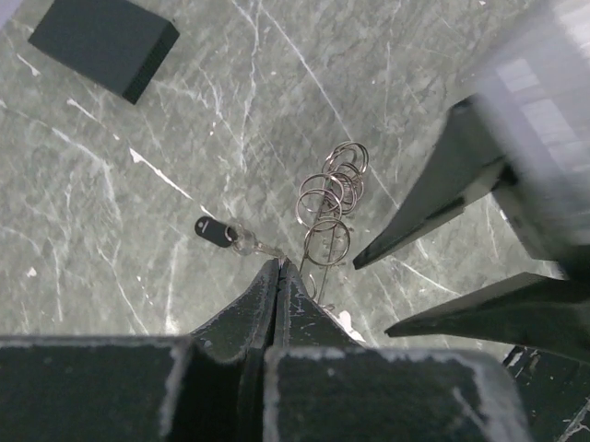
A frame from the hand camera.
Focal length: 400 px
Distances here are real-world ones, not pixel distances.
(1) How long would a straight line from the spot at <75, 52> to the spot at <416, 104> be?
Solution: I'd say 391 millimetres.
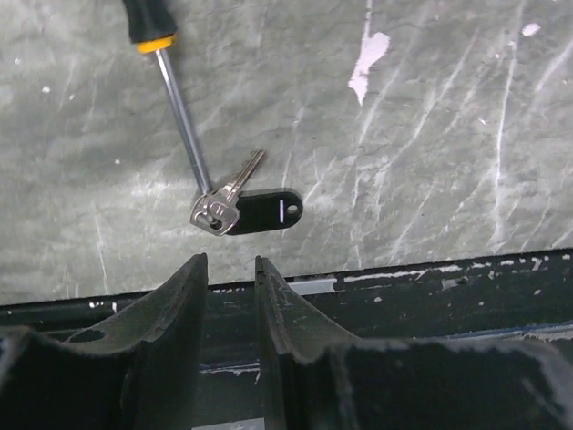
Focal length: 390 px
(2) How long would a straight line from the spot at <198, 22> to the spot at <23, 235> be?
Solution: I'd say 141 millimetres.
